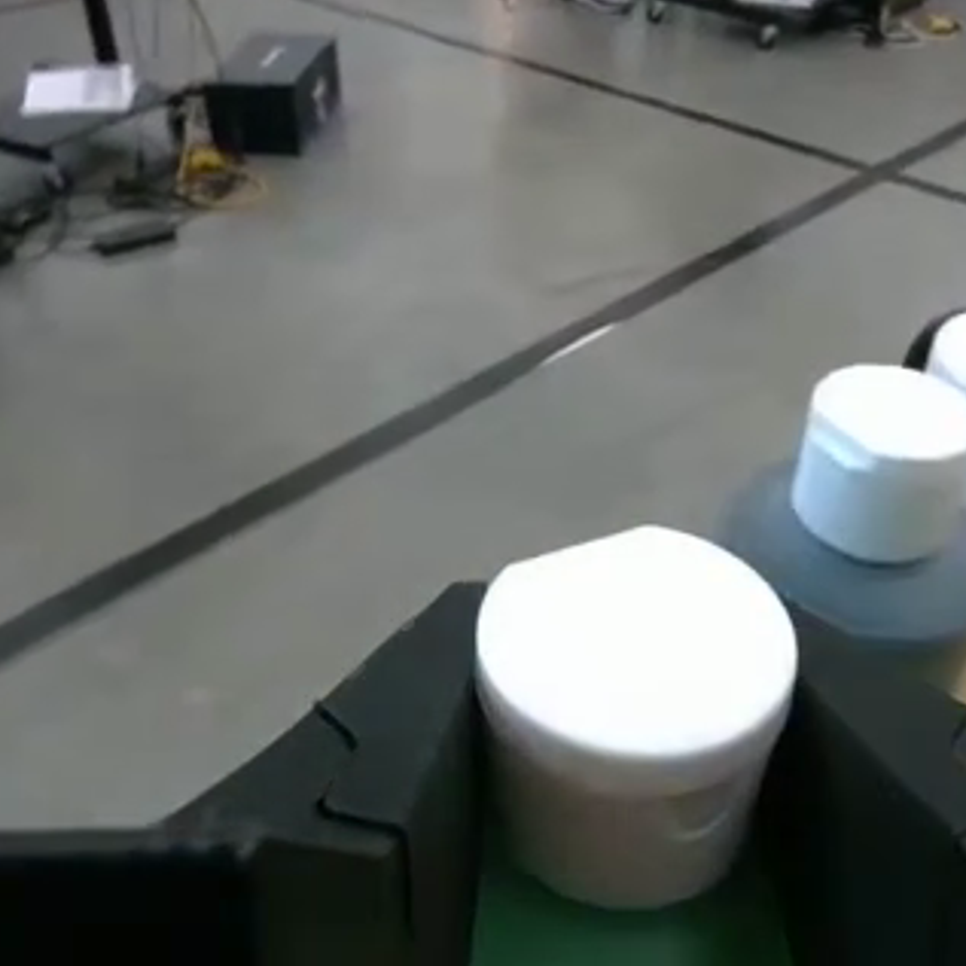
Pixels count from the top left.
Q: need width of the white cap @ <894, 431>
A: 3 cm
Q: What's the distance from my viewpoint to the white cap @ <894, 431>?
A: 16 cm
